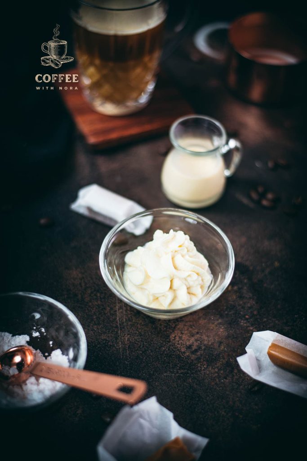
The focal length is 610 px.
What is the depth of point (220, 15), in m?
0.680
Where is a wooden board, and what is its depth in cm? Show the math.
Position in the image: (129, 123)
Opposite edges: (75, 121), (192, 110)
Apparent span = sqrt((192 - 75)**2 + (121 - 110)**2) = 118 px
True span ~ 10.6 cm
Distance from the camera = focal length * true span / apparent span = 610 * 10.6 / 118 = 54.8 cm
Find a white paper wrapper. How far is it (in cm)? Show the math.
Position in the image: (109, 208)
Opposite edges: (78, 196), (150, 223)
Apparent span = sqrt((150 - 78)**2 + (223 - 196)**2) = 77 px
True span ~ 6.1 cm
Distance from the camera = focal length * true span / apparent span = 610 * 6.1 / 77 = 48.3 cm
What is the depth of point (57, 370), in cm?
38.4
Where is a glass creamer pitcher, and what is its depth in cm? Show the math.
Position in the image: (197, 161)
Opposite edges: (188, 207), (209, 117)
Apparent span = sqrt((209 - 188)**2 + (207 - 117)**2) = 92 px
True span ~ 7.4 cm
Distance from the camera = focal length * true span / apparent span = 610 * 7.4 / 92 = 49.1 cm
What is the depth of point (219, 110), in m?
0.581
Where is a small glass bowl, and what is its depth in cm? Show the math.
Position in the image: (167, 223)
Opposite edges: (100, 250), (233, 255)
Apparent span = sqrt((233 - 100)**2 + (255 - 250)**2) = 133 px
True span ~ 9.6 cm
Distance from the camera = focal length * true span / apparent span = 610 * 9.6 / 133 = 44.0 cm
